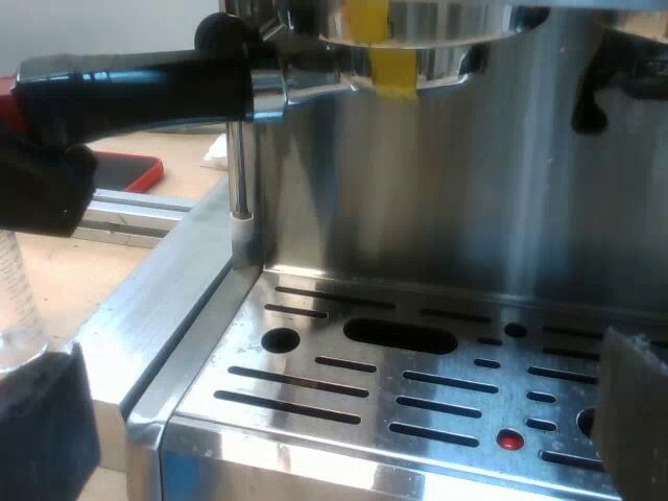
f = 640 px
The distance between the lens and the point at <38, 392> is 8.0 centimetres.
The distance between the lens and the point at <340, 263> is 34.7 centimetres.
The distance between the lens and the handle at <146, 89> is 20.6 centimetres.
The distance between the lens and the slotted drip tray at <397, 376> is 28.8 centimetres.
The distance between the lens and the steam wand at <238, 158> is 31.7 centimetres.
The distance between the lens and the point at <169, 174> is 58.2 centimetres.
